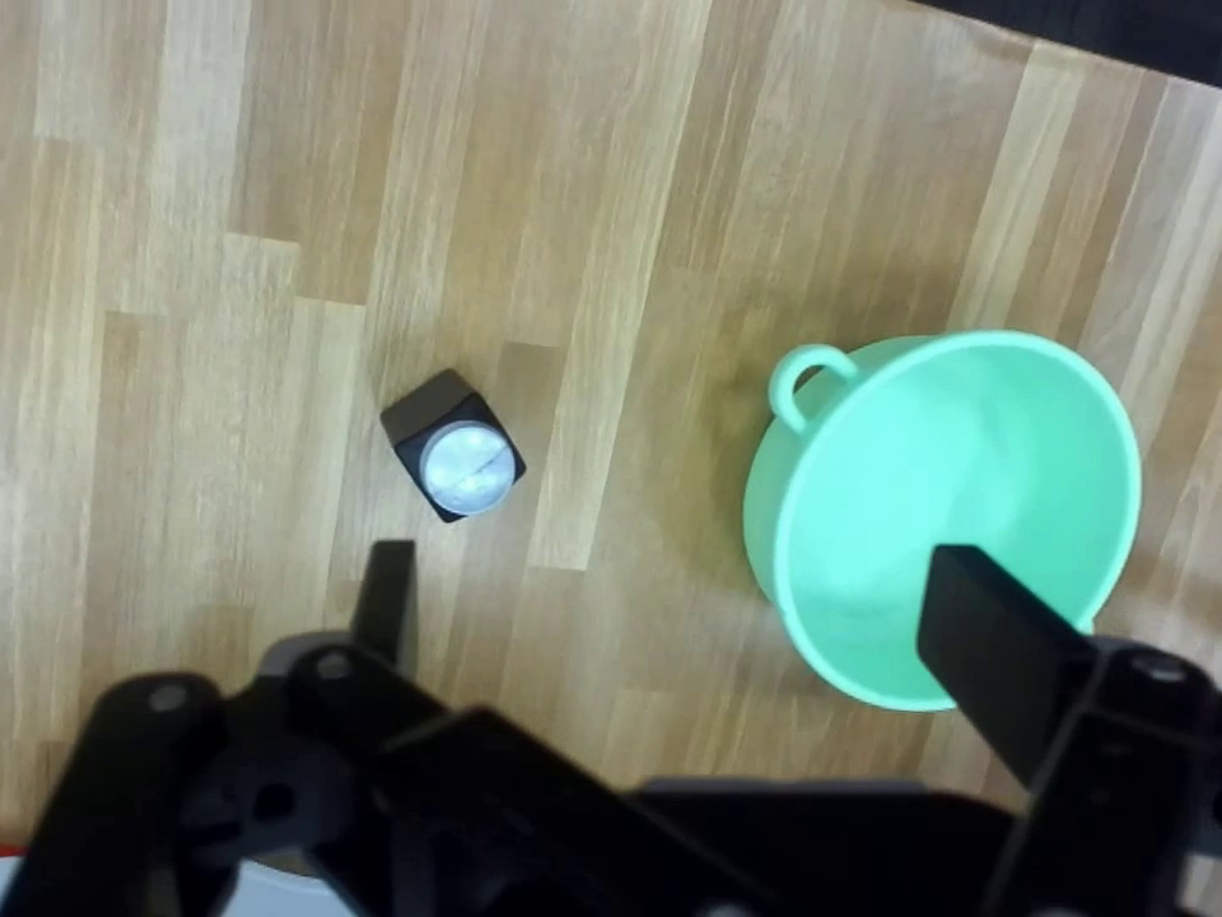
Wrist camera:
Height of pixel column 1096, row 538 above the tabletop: 5 centimetres
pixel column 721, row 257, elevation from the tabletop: 0 centimetres
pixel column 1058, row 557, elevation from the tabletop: 3 centimetres
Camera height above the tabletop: 36 centimetres
